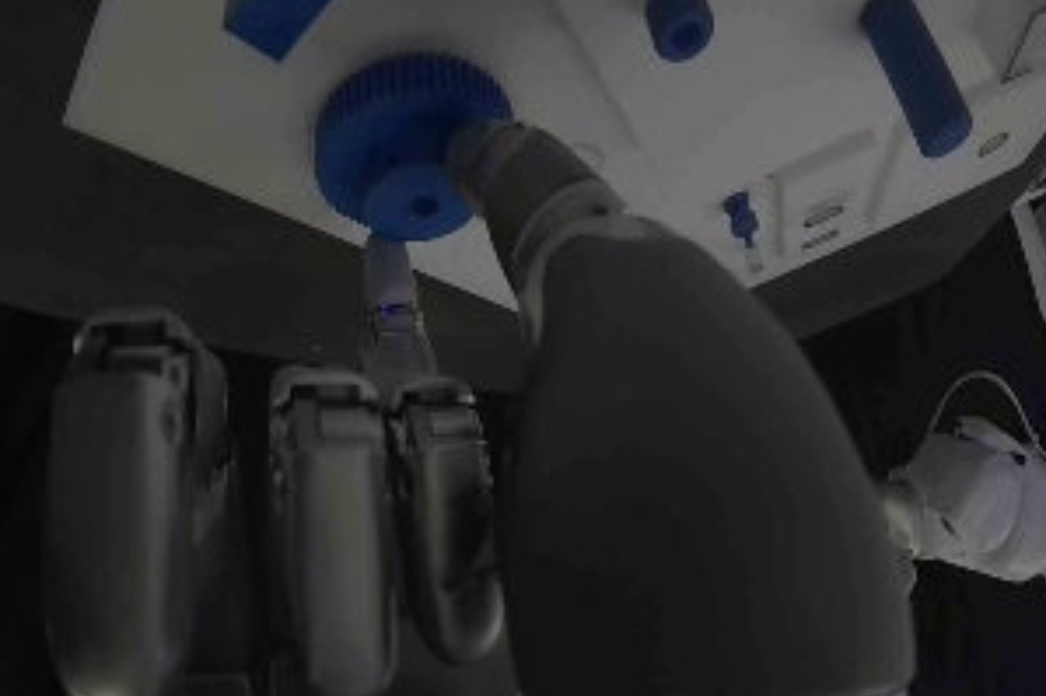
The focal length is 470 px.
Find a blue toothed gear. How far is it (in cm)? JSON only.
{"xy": [383, 134], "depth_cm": 11.7}
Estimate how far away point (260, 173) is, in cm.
13.7
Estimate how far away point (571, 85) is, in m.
0.132
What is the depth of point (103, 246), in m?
0.147
